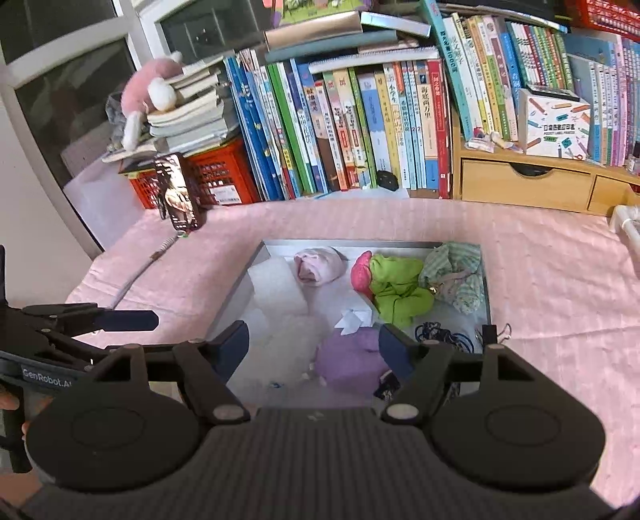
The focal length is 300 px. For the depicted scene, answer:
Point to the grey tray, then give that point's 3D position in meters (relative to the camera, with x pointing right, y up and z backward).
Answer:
(400, 247), at (0.104, 0.011, -0.362)

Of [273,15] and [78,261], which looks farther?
[78,261]

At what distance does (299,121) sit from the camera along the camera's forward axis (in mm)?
478

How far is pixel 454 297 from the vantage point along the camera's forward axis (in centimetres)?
27.8

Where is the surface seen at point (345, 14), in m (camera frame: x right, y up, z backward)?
(0.042, 0.369, -0.344)

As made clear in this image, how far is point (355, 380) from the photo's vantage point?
0.809 feet

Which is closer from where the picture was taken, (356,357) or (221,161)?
(356,357)

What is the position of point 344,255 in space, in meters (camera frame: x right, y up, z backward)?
(0.036, 0.001, -0.392)

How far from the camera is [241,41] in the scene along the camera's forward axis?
0.64m

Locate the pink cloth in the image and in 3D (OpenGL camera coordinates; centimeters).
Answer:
(560, 280), at (30.5, -3.2, -28.1)

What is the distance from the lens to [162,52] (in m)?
0.61

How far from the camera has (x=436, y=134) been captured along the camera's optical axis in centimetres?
40.5

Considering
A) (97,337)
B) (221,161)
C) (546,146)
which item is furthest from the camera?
(221,161)

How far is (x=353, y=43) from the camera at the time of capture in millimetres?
359

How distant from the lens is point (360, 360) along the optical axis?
0.829ft

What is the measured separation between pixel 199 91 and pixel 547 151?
23.11 inches

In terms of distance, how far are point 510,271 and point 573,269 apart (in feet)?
0.33

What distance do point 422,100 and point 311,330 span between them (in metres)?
0.37

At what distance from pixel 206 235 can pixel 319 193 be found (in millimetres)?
231
